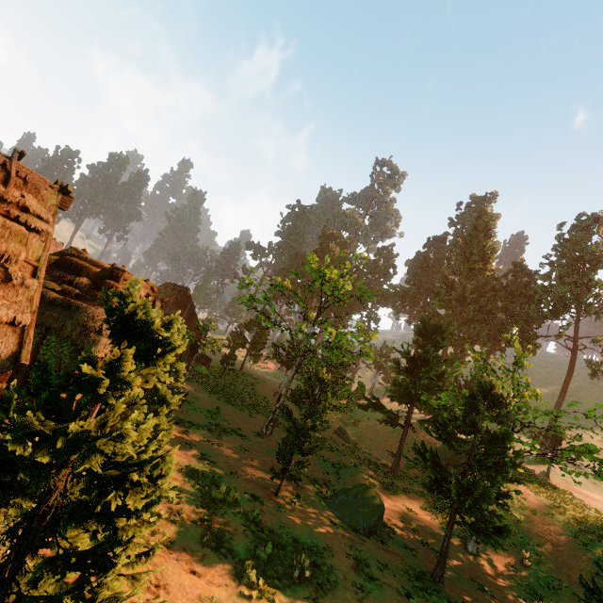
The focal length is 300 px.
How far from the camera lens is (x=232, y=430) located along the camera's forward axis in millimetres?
19875

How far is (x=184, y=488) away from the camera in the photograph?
1152cm

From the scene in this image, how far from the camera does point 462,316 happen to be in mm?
45875

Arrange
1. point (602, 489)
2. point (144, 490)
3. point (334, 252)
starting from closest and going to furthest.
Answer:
point (144, 490), point (602, 489), point (334, 252)

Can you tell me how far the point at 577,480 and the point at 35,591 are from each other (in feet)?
147

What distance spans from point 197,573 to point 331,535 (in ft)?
21.7

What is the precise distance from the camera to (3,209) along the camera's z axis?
8.19 meters

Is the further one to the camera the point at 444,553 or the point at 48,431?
the point at 444,553

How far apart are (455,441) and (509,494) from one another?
2.47 metres

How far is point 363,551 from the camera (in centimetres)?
1248

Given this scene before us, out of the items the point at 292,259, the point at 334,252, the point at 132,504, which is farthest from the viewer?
the point at 292,259

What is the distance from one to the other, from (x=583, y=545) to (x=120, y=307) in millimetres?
26993

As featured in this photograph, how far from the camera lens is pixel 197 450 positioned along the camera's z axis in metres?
15.3

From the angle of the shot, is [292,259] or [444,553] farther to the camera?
[292,259]

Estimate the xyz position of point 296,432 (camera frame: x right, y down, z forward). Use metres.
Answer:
(-0.24, 6.17, 14.16)

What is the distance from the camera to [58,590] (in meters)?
3.28

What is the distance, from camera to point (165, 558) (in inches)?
319

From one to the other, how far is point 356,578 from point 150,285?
1584 cm

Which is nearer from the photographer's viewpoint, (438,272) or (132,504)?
(132,504)

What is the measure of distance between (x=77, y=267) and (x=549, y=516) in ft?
102

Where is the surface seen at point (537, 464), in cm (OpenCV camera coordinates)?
(2542, 1760, 3247)

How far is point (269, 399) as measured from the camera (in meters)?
32.8

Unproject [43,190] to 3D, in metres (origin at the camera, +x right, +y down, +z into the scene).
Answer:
(-8.20, -3.52, 9.59)
